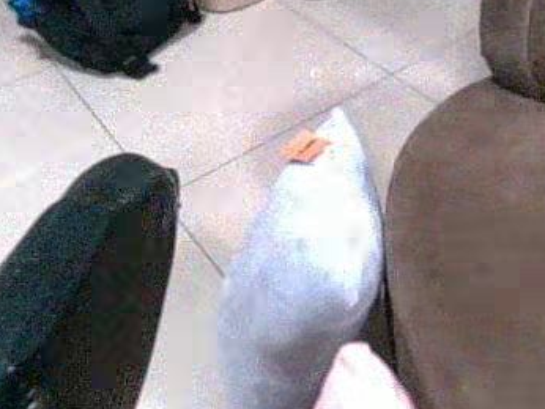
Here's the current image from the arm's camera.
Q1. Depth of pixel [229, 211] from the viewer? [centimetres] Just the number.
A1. 108.4

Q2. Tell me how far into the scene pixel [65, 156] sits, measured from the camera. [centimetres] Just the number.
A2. 122.4

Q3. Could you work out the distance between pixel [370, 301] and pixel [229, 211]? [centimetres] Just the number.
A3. 57.3

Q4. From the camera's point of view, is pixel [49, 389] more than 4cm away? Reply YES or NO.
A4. YES

